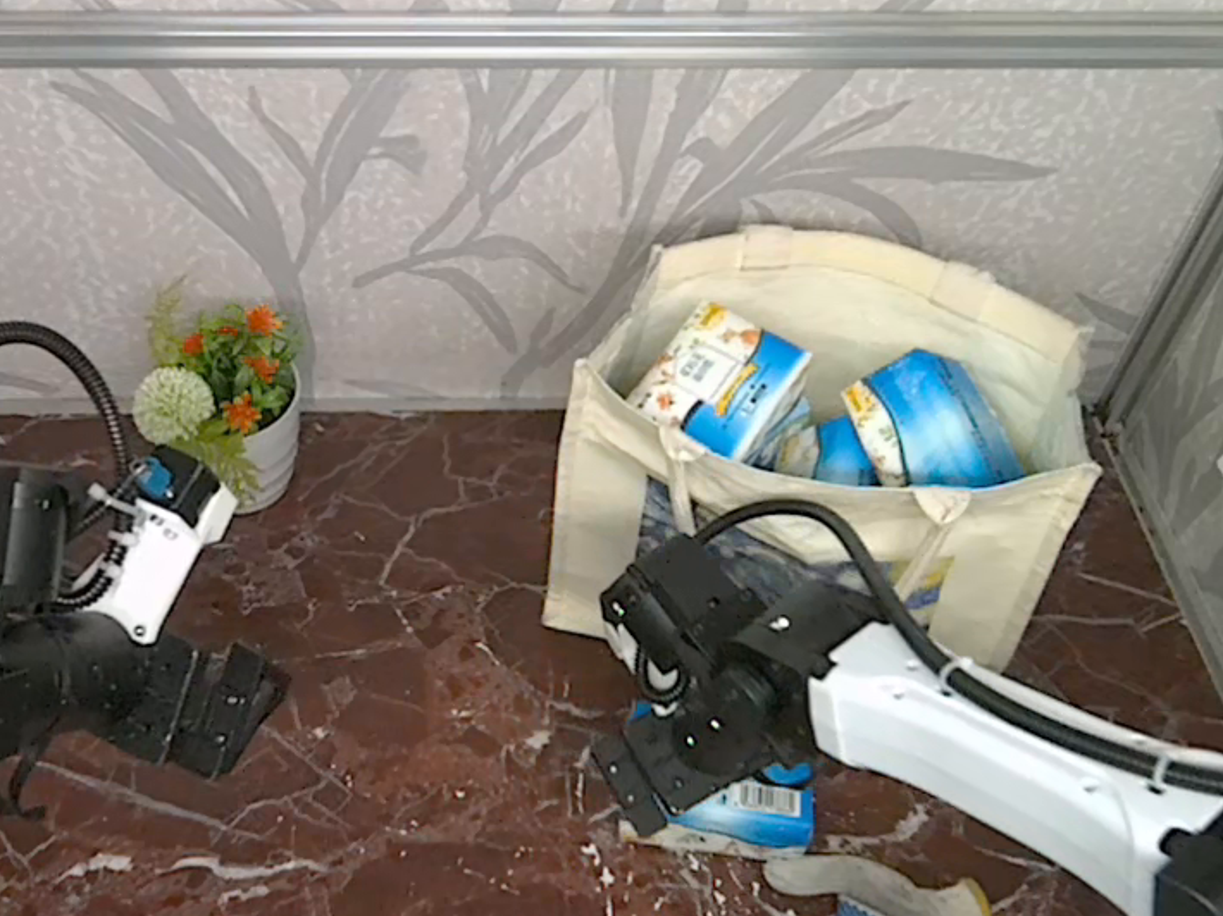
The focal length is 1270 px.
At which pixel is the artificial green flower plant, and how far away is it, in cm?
(214, 384), 105.5 cm
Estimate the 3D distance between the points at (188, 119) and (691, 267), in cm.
42.5
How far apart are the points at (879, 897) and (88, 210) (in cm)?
84.8
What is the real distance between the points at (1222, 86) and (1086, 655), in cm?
47.0
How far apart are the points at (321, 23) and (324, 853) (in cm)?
62.5
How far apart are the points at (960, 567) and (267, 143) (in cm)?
63.9
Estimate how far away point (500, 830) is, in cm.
95.3
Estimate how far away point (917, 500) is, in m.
0.784
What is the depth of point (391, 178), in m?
1.081
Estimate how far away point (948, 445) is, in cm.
88.4
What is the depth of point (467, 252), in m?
1.141
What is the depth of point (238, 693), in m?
0.627
